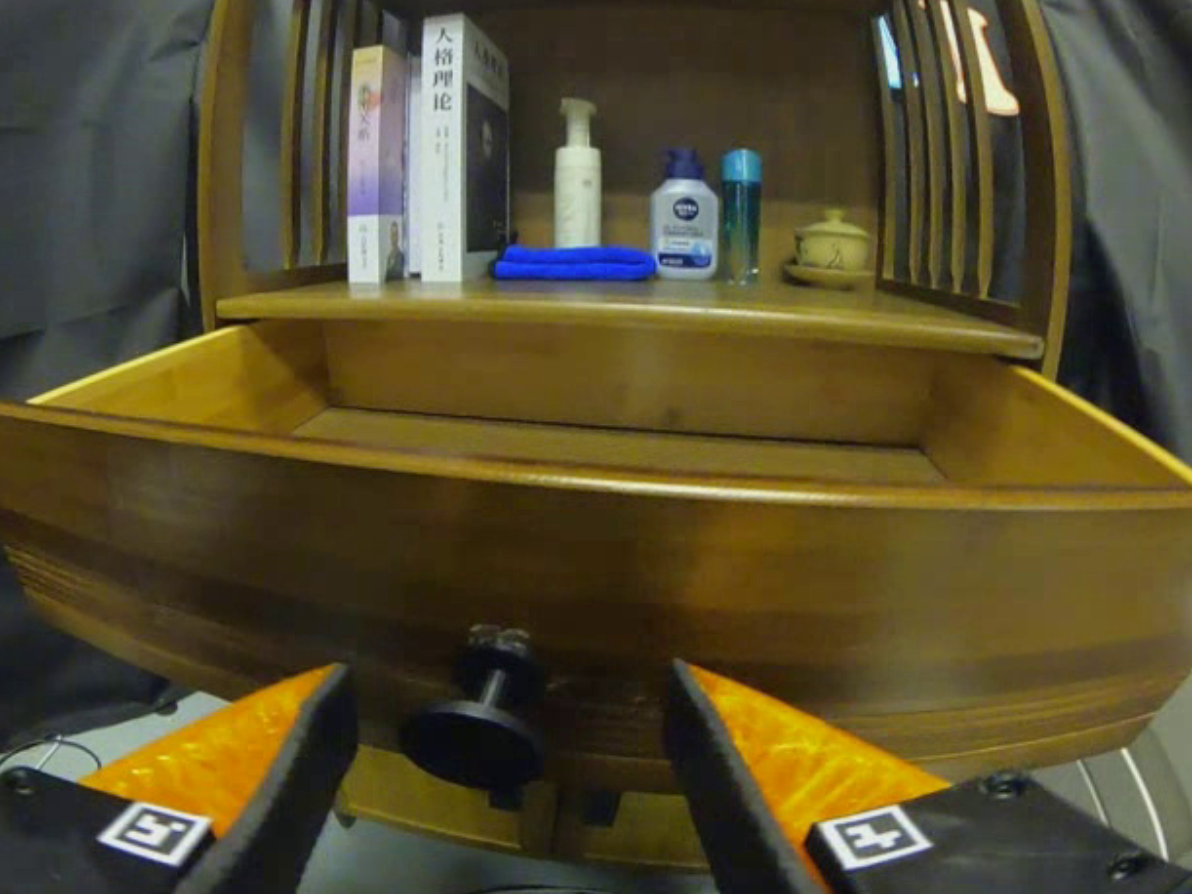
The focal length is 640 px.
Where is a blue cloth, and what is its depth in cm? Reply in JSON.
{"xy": [525, 260], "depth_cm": 52.4}
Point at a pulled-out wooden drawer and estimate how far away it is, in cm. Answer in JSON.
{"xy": [847, 520], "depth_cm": 13.3}
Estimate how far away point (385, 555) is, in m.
0.166
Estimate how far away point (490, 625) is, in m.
0.167
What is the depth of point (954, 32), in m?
0.320
